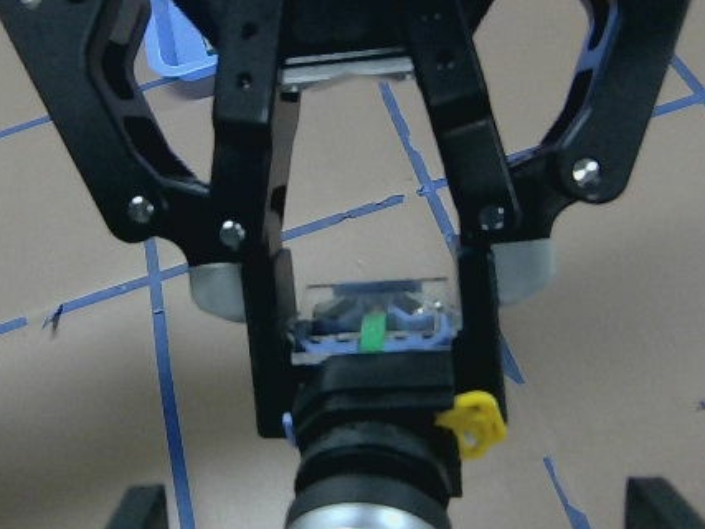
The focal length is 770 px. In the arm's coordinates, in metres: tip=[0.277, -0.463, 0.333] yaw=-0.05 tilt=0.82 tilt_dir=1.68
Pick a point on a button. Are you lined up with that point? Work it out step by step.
Button: at (373, 490)
Going straight down, the gripper lands at: (391, 501)
Error right in the picture ≈ -0.001 m
Error up in the picture ≈ -0.006 m
Picture right, in the arm's axes = (cos(yaw), sin(yaw)) = (cos(-0.05), sin(-0.05)) = (0.999, -0.050)
Picture up, in the arm's axes = (-sin(yaw), cos(yaw)) = (0.050, 0.999)
Move = error right · picture right + error up · picture up = -0.001 · (0.999, -0.050) + (-0.006) · (0.050, 0.999) = (-0.001, -0.006) m
Goal = tip + move = (0.277, -0.463) + (-0.001, -0.006) = (0.276, -0.469) m
Distance to move = √((-0.001)² + (-0.006)²) = 0.006 m
Lined up (within 0.02 m)? 0.006 < 0.02, so yes
